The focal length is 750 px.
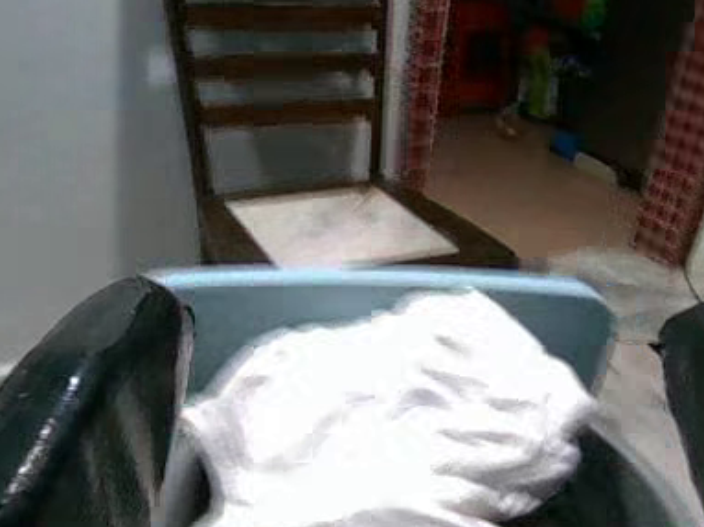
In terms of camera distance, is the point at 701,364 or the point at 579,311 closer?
the point at 701,364

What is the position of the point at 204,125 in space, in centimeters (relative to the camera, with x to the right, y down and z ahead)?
(-24.1, -22.6, 123.6)

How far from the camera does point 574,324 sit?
1.938ft

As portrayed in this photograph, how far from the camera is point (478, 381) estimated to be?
483 millimetres

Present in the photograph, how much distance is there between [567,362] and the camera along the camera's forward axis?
0.603 metres

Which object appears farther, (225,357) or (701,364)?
(225,357)

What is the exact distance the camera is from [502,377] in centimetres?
48.7

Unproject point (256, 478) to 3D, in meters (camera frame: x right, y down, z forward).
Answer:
(-0.058, 0.132, 0.443)

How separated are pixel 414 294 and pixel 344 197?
73.4cm

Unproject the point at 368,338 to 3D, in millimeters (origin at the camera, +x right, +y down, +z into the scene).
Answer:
(12, 54, 516)

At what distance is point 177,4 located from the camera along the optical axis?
3.832 feet

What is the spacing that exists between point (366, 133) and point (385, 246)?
426 millimetres

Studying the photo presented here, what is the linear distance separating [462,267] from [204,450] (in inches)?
25.91

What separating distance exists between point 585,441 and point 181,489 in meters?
0.286

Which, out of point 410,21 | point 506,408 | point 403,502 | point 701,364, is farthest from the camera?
point 410,21

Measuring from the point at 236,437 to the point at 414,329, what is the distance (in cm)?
14.5

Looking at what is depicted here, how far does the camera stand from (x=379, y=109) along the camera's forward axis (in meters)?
1.354

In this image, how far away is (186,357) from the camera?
0.101 m

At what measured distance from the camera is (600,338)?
59.6 cm

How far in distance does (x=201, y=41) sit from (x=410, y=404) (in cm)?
96.9

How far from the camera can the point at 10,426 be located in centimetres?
6.4

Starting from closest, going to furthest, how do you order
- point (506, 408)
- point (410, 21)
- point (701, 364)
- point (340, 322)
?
1. point (701, 364)
2. point (506, 408)
3. point (340, 322)
4. point (410, 21)
